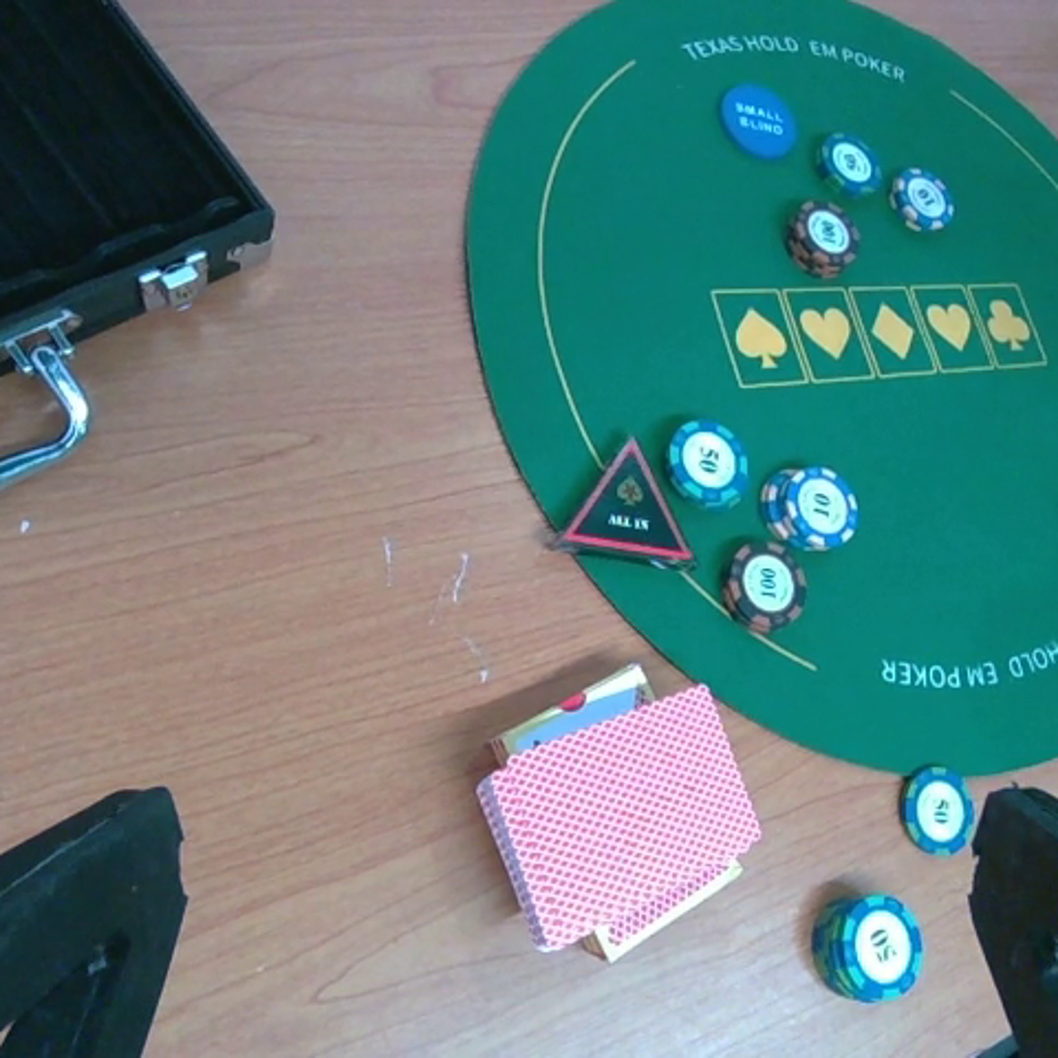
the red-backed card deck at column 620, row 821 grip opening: 0.097 meters
